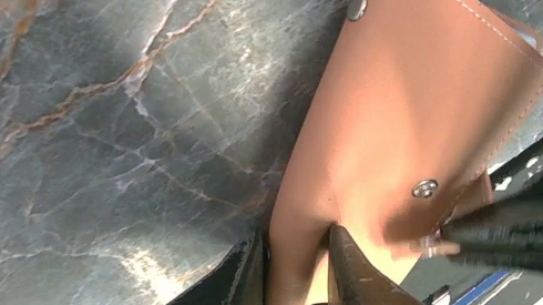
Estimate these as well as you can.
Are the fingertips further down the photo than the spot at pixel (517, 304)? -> No.
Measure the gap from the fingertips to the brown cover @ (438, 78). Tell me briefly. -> The gap from the gripper tips to the brown cover @ (438, 78) is around 0.063m.
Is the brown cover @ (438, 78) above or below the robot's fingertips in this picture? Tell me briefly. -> In the picture, the brown cover @ (438, 78) is above the robot's fingertips.
